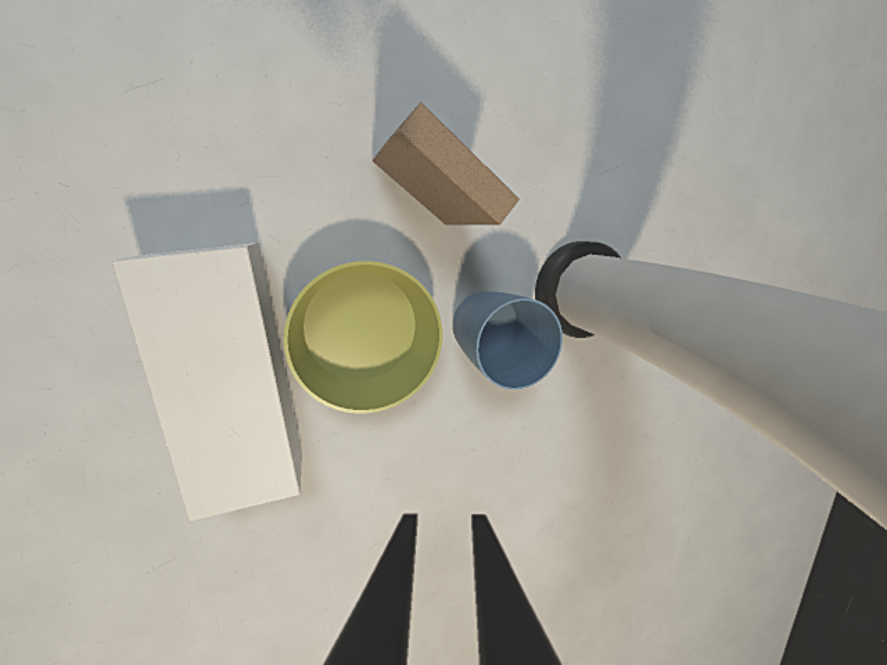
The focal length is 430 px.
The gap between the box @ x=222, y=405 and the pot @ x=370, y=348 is 0.8 cm.
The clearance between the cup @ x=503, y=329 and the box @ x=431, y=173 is 5.9 cm.
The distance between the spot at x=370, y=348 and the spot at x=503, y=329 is 12.1 cm.
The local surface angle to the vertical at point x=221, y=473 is 90°.
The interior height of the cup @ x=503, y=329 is 6.9 cm.
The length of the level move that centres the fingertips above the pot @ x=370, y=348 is 0.6 cm.
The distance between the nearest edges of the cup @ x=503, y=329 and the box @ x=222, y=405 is 14.1 cm.
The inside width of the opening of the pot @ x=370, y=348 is 11.2 cm.
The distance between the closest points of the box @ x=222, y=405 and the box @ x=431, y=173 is 10.7 cm.
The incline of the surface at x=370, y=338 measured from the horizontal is 0°.
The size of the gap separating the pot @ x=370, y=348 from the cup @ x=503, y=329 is 1.8 cm.
